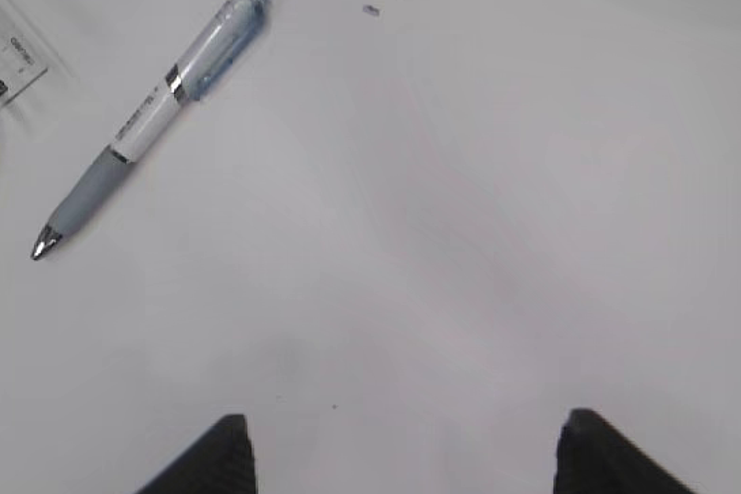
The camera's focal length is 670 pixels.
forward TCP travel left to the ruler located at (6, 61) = 18.0 cm
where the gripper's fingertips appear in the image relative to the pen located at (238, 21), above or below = below
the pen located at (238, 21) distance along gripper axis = 17.8 cm
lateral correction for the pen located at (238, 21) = left
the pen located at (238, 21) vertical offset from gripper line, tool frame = 6.1 cm up
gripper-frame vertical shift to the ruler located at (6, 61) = 4.6 cm up
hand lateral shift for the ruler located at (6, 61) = 15.1 cm to the left
